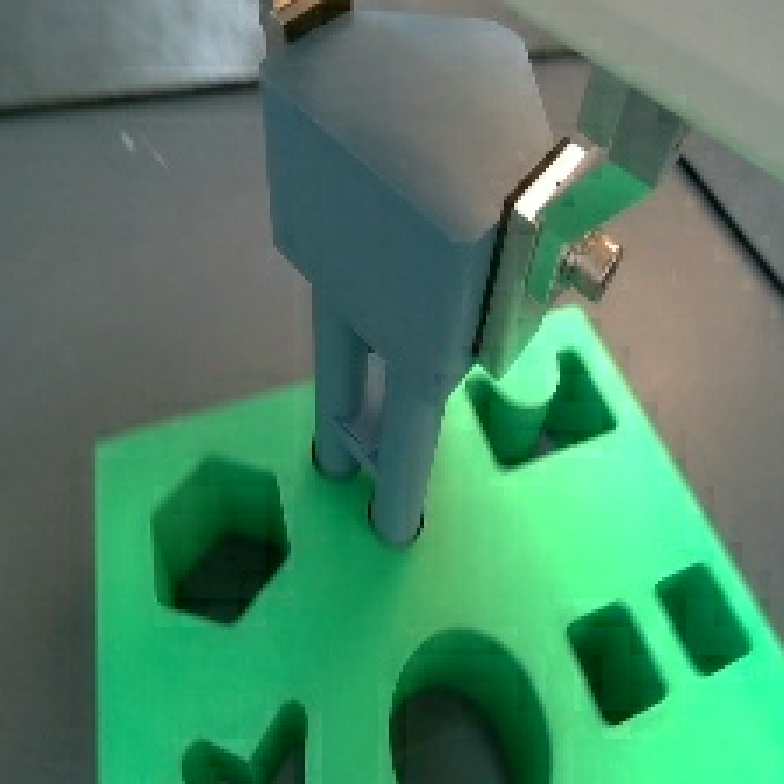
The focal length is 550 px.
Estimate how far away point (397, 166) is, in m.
0.120
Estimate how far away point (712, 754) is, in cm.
17.5
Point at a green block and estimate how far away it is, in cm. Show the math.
Location: (561, 579)
Opposite edges: (99, 553), (722, 553)
Size in the image = 722 - 99 = 623 px
Actual size ≈ 23.4 cm
Distance from the camera = focal length * actual size / size in the image = 550 * 23.4 / 623 = 20.7 cm
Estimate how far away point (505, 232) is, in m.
0.118
